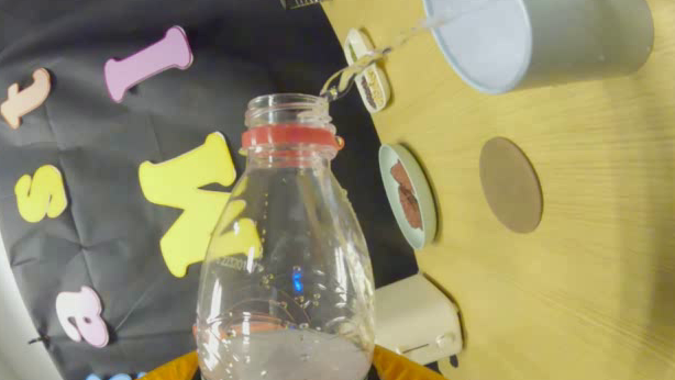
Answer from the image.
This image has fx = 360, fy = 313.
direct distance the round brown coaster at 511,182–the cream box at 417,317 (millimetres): 331
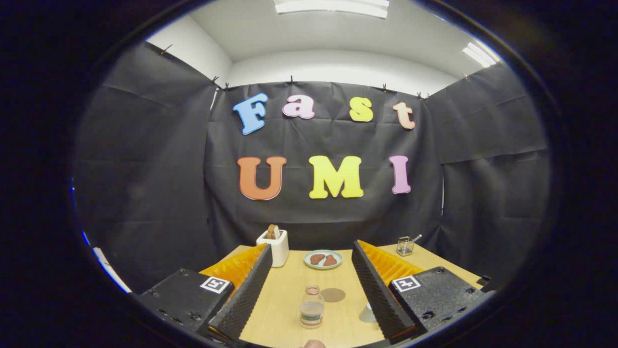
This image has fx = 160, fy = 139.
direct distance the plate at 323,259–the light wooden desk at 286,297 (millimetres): 326
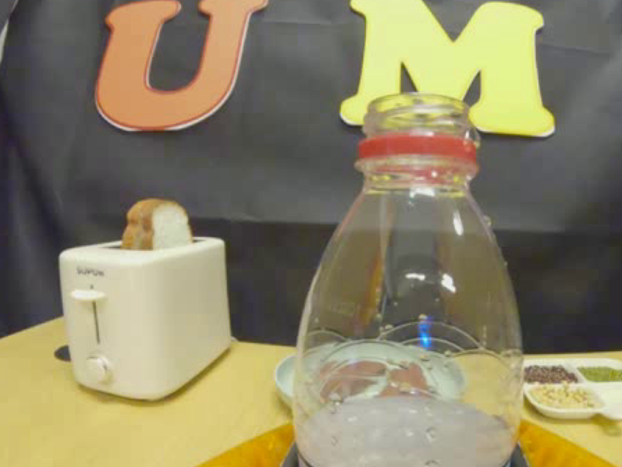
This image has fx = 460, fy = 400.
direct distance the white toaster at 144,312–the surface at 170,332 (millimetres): 43
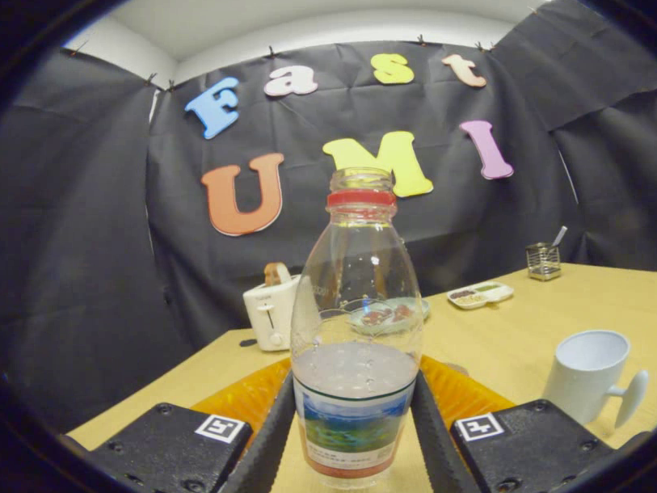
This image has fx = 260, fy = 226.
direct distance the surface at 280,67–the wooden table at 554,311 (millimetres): 1437
